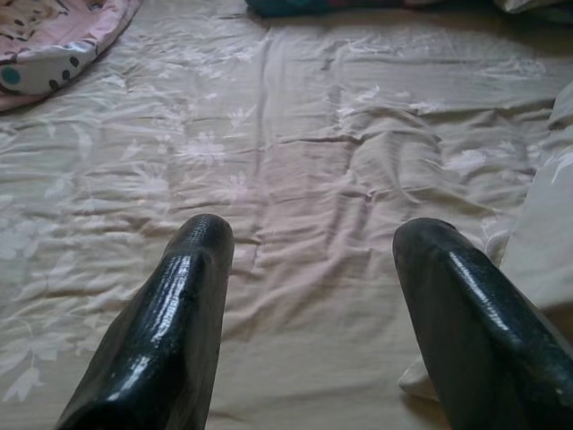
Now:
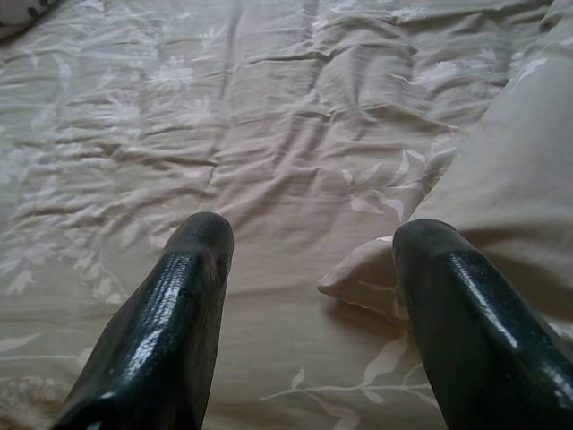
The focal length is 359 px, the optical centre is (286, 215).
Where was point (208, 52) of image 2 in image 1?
[238, 130]
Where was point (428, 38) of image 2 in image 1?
[449, 129]
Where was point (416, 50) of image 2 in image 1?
[440, 139]
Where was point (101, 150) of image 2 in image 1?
[128, 224]
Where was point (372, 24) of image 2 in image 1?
[397, 114]
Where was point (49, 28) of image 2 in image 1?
[69, 99]
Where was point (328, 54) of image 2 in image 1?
[359, 138]
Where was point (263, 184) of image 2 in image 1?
[317, 265]
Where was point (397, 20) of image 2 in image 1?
[418, 111]
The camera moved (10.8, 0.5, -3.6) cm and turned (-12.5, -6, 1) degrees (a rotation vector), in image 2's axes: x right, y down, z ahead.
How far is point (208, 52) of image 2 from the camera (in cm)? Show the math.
In image 1: (238, 130)
Lens distortion: small
Without the rotation = (238, 130) rotated by (12.5, 6, -1) degrees = (271, 43)
Parallax in x = 271 - 208 = 63 px
Pixels from centre = 271 - 286 = -15 px
Depth = (focal length * move right - pixels from centre * move ahead) / parallax = (359 * 10.8 - (-15) * (-3.6)) / 63 = (3877.2 - 54) / 63 = 3823.2 / 63 = 60.7 cm
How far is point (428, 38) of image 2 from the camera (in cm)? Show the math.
In image 1: (449, 129)
Lens distortion: small
Without the rotation = (449, 129) rotated by (12.5, 6, -1) degrees = (511, 28)
Parallax in x = 511 - 428 = 83 px
Pixels from centre = 511 - 286 = 225 px
Depth = (focal length * move right - pixels from centre * move ahead) / parallax = (359 * 10.8 - 225 * (-3.6)) / 83 = (3877.2 - (-810)) / 83 = 4687.2 / 83 = 56.5 cm
